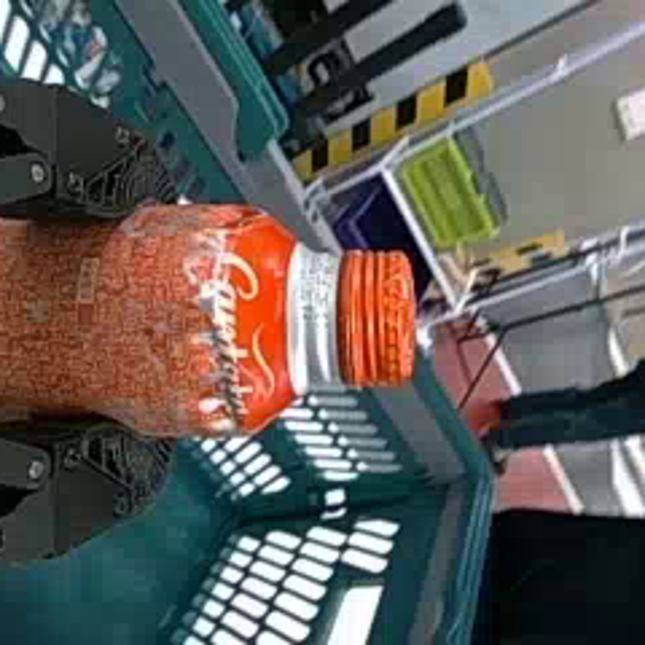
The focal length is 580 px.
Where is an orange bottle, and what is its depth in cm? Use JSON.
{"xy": [162, 321], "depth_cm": 13.0}
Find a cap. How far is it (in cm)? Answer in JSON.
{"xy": [374, 280], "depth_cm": 14.4}
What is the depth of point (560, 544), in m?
2.230
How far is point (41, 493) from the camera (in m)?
0.120
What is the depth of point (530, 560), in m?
2.219
